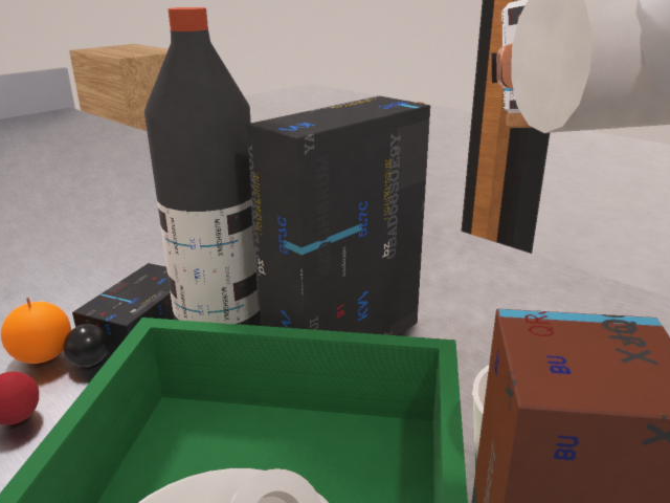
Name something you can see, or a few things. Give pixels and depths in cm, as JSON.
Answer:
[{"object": "ball", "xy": [9, 398], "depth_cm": 47.2}, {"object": "bottle", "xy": [203, 178], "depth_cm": 48.9}, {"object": "box", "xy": [340, 215], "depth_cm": 48.9}]

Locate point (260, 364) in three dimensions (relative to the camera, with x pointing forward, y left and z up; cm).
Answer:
(48.8, 6.2, -9.3)

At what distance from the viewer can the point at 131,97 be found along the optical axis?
7.760ft

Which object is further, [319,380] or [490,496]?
[319,380]

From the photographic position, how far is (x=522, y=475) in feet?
0.703

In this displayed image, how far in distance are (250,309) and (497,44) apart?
1.276 metres

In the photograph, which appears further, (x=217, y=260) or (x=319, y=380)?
(x=217, y=260)

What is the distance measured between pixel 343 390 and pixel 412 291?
15.3 cm

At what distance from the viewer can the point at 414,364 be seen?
467mm

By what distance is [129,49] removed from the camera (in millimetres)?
2539

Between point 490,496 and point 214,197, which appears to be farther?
point 214,197

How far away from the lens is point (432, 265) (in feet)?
2.455

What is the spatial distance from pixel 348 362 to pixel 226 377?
4.16 inches

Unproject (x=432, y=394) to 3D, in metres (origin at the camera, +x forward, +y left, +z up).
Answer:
(0.477, -0.078, -0.115)

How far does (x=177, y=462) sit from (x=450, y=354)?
22.2cm

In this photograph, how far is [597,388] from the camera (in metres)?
0.210

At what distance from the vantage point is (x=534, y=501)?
21.9 cm

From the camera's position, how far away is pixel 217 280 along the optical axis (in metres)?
0.531
